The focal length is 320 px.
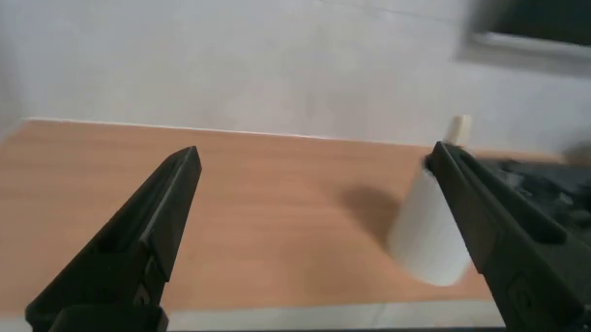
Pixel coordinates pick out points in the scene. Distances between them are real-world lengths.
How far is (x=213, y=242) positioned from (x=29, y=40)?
28.26 inches

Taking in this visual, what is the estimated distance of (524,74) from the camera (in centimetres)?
106.6

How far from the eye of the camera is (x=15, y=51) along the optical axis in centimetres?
78.2

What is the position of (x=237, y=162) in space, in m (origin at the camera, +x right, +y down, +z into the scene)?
(-0.150, -0.008, 0.819)

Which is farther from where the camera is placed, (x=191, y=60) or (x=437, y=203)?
(x=191, y=60)

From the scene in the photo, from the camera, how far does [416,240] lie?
0.565 meters

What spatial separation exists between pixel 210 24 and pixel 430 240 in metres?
0.734

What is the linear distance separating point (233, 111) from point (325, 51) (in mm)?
325

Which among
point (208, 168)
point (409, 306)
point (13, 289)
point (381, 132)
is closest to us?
point (13, 289)

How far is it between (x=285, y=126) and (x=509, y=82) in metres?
0.783

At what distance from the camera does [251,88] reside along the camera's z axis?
3.064ft

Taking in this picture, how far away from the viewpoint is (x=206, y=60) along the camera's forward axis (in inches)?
34.28

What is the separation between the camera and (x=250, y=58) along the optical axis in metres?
0.886

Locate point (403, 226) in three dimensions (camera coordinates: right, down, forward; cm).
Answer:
(20.5, 11.5, 59.2)

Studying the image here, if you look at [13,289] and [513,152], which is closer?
[13,289]

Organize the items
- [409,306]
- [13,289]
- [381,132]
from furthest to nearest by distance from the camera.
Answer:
1. [381,132]
2. [409,306]
3. [13,289]

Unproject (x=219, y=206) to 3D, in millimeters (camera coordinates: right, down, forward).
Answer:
(-159, 84, 657)

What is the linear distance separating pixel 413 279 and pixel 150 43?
2.746ft

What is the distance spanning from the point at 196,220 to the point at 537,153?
4.545 feet

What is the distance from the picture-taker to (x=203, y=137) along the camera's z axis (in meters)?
0.909

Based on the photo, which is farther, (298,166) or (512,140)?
(512,140)

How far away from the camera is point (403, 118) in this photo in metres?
1.078

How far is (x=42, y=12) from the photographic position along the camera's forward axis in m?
0.748
